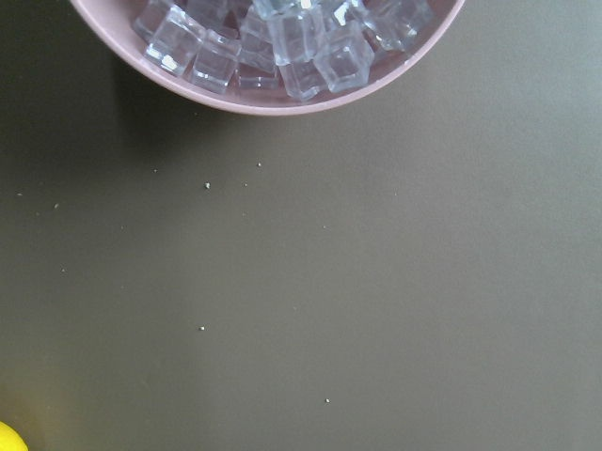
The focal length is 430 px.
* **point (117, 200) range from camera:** 0.29 m
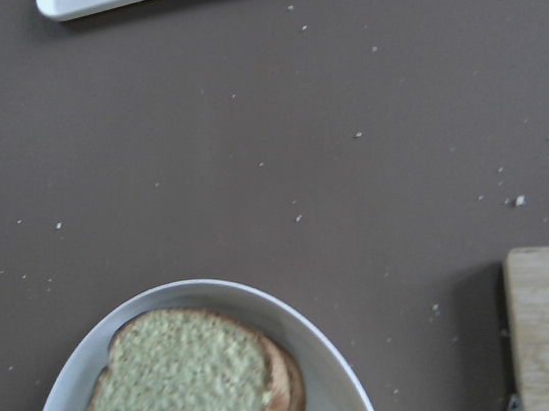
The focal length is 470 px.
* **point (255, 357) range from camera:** 0.22 m
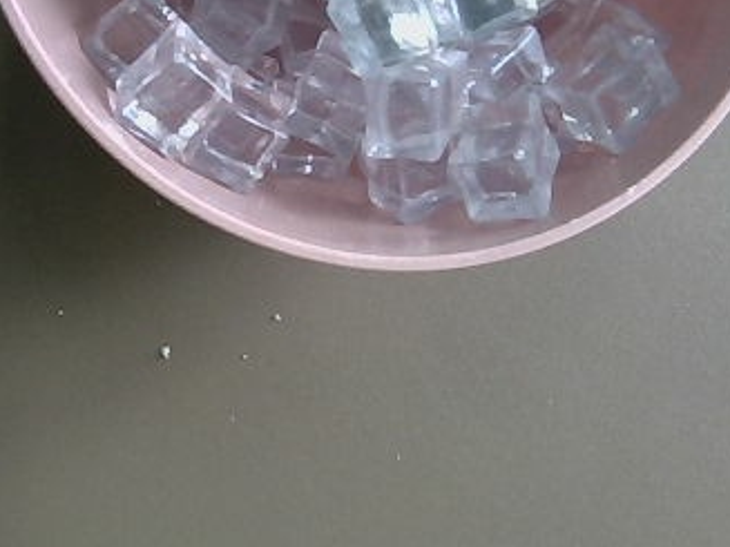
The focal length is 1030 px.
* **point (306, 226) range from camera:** 0.26 m
